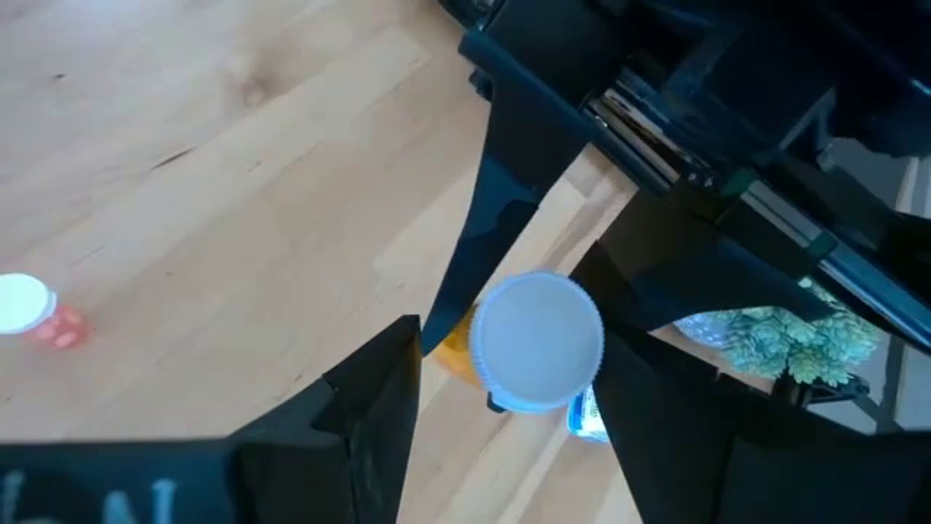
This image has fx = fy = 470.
In the wrist camera frame, the gripper points at the white cap at (x=538, y=329) by going up.
The lateral offset of the white cap at (x=538, y=329) from the gripper fingertips is 0.2 inches right.
For the fingers to line up with the pink bottle, the hand should shift 8.0 inches left.
Counting only the direction the gripper points, the pink bottle is ahead of the jaw tips by 3.6 inches.
From the viewpoint of this photo, the white cap at (x=538, y=329) is 3.7 inches away.
